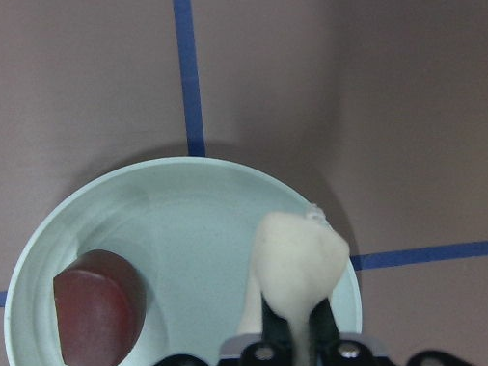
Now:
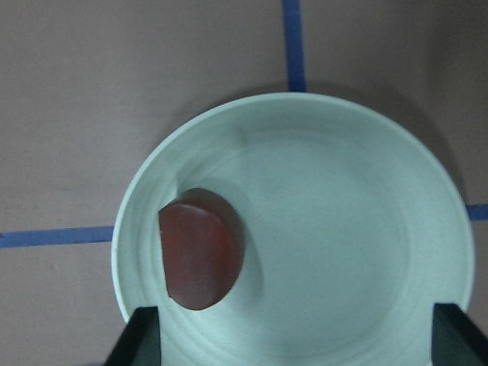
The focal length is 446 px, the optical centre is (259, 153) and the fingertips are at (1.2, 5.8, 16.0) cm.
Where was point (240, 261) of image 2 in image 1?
[140, 323]
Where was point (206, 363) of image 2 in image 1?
out of view
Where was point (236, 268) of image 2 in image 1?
[135, 331]
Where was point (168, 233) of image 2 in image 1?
[63, 300]
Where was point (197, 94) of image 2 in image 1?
[98, 156]
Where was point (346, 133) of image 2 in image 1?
[243, 192]
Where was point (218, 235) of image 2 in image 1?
[115, 299]
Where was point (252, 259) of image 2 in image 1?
[154, 318]
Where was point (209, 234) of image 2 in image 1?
[106, 299]
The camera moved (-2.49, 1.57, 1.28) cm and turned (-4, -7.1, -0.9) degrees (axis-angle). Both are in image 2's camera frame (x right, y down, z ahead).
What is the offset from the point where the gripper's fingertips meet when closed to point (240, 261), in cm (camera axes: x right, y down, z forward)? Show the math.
In image 1: (140, 323)
Lens distortion: small
Corrected for the turn = (140, 323) rotated by (4, 7.1, 0.9) degrees = (197, 283)
Parallax in x = 197 - 240 = -43 px
Pixels from centre = 197 - 259 = -62 px
Depth = (focal length × move right - pixels from centre × move ahead) / parallax = (446 × (-2.49) - (-62) × 1.28) / (-43) = (-1110.54 - (-79.36)) / (-43) = -1031.18 / (-43) = 24.0 cm
Right of the camera = (x - centre x) × depth / focal length = (240 - 259) × 24.0 / 446 = -1.0 cm
Down from the camera = (y - centre y) × depth / focal length = (261 - 153) × 24.0 / 446 = 5.8 cm
From the fingertips = (right, down, depth) - fingertips = (-1.0, 5.8, 24.0) - (1.2, 5.8, 16.0) = (-2.2, 0.0, 8.0) cm
Between the fingers? no
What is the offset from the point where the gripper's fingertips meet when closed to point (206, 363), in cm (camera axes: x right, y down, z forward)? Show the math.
In image 1: out of view, so can't triangulate
Depth ≈ 27.1 cm
Right of the camera = (x - centre x) × depth / focal length = (206 - 259) × 27.1 / 446 = -3.2 cm
Down from the camera = (y - centre y) × depth / focal length = (363 - 153) × 27.1 / 446 = 12.8 cm
From the fingertips = (right, down, depth) - fingertips = (-3.2, 12.8, 27.1) - (1.2, 5.8, 16.0) = (-4.4, 7.0, 11.1) cm
Between the fingers? no
